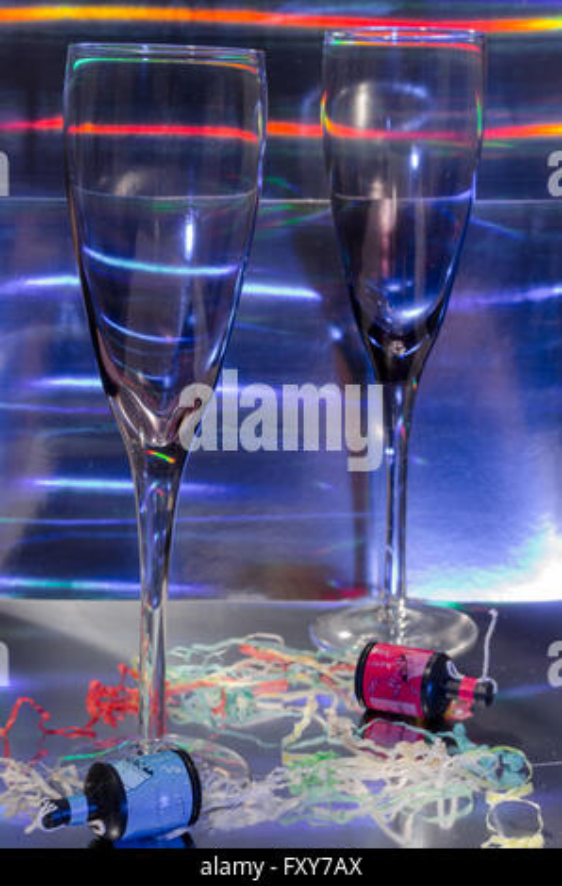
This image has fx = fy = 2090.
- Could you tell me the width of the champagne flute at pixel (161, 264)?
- 5.0 cm
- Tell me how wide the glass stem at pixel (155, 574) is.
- 0.8 cm
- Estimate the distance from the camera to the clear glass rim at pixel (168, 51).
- 61.2 cm
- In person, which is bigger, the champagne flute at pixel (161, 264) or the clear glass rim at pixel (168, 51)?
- the champagne flute
